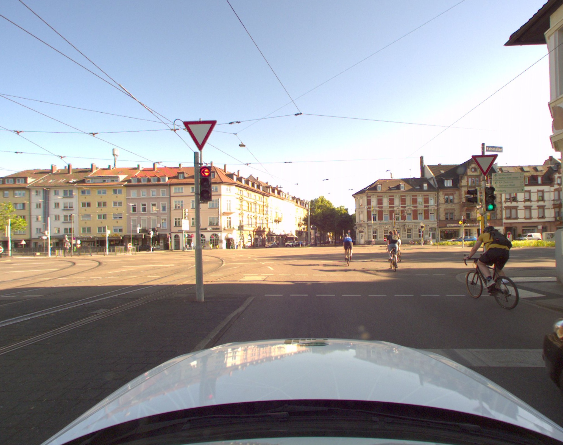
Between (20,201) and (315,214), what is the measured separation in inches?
2603

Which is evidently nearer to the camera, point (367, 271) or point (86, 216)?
point (367, 271)

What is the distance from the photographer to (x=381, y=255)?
67.0ft

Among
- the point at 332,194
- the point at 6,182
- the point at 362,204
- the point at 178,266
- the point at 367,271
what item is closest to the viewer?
the point at 367,271

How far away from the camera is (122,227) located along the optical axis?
61.5 meters

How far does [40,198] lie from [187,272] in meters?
70.9

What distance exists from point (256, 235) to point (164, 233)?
69.6 ft

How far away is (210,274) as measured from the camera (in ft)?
36.4

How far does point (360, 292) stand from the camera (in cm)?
711

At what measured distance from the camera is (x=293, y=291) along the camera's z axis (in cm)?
744

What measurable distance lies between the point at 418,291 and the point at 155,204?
2463 inches

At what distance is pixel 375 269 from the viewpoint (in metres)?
11.8

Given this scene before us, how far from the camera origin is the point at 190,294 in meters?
7.33

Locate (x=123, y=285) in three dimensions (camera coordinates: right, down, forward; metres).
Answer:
(-5.09, 2.05, 9.00)

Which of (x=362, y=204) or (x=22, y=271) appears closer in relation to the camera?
(x=22, y=271)

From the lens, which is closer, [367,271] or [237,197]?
[367,271]

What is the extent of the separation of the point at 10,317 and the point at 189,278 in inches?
205

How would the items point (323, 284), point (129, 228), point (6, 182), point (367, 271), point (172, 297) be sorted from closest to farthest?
point (172, 297) < point (323, 284) < point (367, 271) < point (129, 228) < point (6, 182)

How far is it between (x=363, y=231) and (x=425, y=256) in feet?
131

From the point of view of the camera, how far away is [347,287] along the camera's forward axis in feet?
25.8

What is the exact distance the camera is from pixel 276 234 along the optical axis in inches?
3111

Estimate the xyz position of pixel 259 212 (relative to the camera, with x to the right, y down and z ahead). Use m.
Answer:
(-5.64, -2.41, 72.15)

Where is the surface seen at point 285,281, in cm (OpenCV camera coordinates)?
(17, 201, 907)
